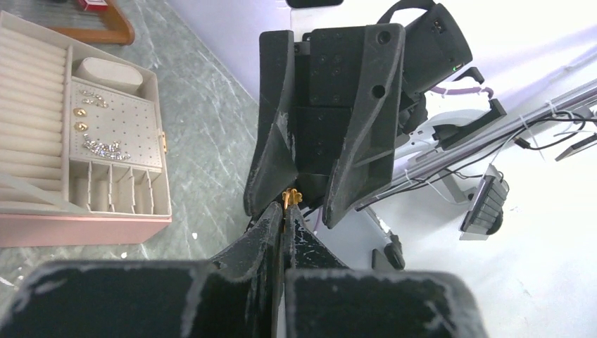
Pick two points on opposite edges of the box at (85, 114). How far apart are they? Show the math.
True size ≈ 24.1 cm
Edges: (85, 44), (85, 244)
Size in pixels = 244 − 44 = 200 px
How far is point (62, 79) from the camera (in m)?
0.34
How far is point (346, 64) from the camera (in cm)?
19.2
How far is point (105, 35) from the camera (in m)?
0.48
